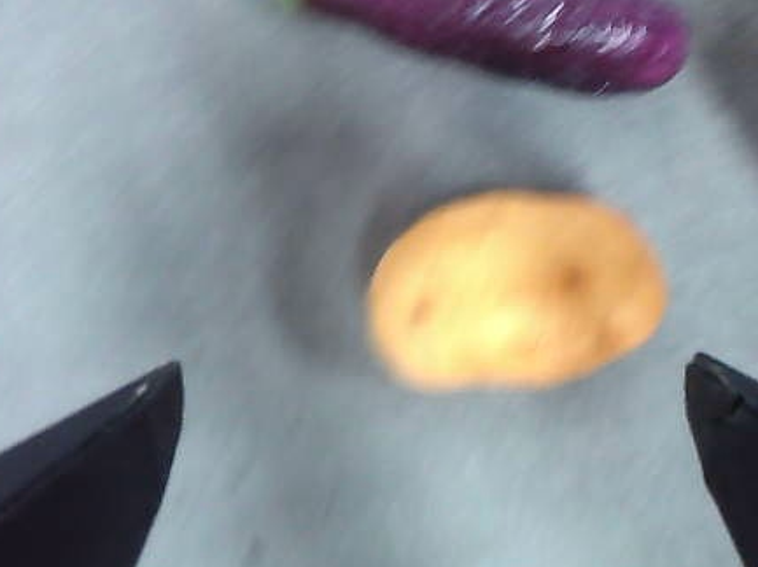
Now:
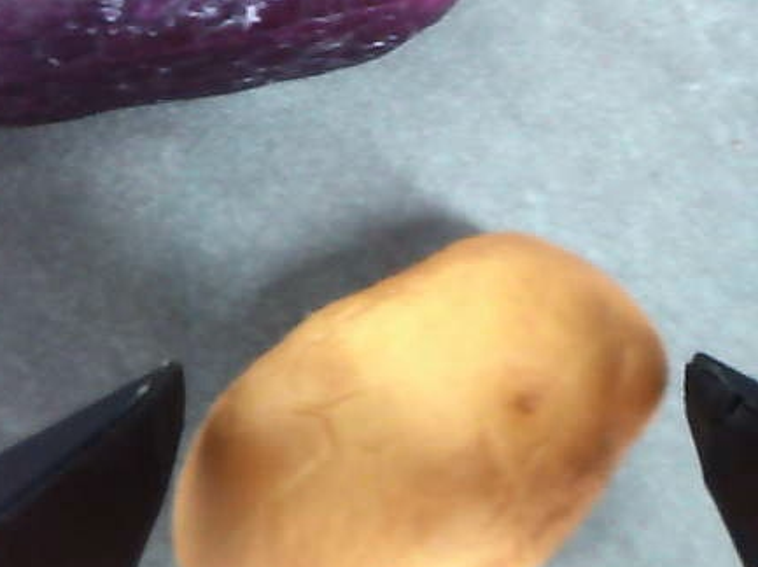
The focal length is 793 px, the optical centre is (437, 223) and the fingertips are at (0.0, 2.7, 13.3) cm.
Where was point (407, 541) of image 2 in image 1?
[491, 300]
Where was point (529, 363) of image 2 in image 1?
[587, 259]
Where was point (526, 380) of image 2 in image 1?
[580, 264]
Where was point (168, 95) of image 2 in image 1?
[477, 67]
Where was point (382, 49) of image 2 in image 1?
[604, 92]
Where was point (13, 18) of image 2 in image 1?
out of view
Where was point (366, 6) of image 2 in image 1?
[606, 62]
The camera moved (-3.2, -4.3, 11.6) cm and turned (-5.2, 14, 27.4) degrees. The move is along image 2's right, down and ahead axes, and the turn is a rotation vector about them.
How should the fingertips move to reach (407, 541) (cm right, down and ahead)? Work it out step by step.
Same point in image 1: (491, 300)
Lens distortion: small
Without the rotation = (491, 300) rotated by (5.2, -14, -27.4) degrees = (316, 243)
Disparity in y = 243 - 541 = -298 px
Pixels from centre = 243 - 223 = 20 px
Depth = (focal length × move down - pixels from centre × move ahead) / disparity = (793 × (-4.3) - 20 × 11.6) / (-298) = (-3409.9 - 232) / (-298) = -3641.9 / (-298) = 12.2 cm
Right of the camera = (x - centre x) × depth / focal length = (407 - 437) × 12.2 / 793 = -0.5 cm
Down from the camera = (y - centre y) × depth / focal length = (541 - 223) × 12.2 / 793 = 4.9 cm
From the fingertips = (right, down, depth) - fingertips = (-0.5, 4.9, 12.2) - (0.0, 2.7, 13.3) = (-0.5, 2.2, -1.1) cm
Between the fingers? maybe
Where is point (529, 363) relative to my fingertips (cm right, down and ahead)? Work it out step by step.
Same point in image 1: (587, 259)
Lens distortion: small
Without the rotation = (587, 259) rotated by (5.2, -14, -27.4) degrees = (382, 163)
Disparity in y = 163 - 363 = -200 px
Pixels from centre = 163 - 223 = -60 px
Depth = (focal length × move down - pixels from centre × move ahead) / disparity = (793 × (-4.3) - (-60) × 11.6) / (-200) = (-3409.9 - (-696)) / (-200) = -2713.9 / (-200) = 13.6 cm
Right of the camera = (x - centre x) × depth / focal length = (529 - 437) × 13.6 / 793 = 1.6 cm
Down from the camera = (y - centre y) × depth / focal length = (363 - 223) × 13.6 / 793 = 2.4 cm
From the fingertips = (right, down, depth) - fingertips = (1.6, 2.4, 13.6) - (0.0, 2.7, 13.3) = (1.6, -0.3, 0.3) cm
Between the fingers? yes
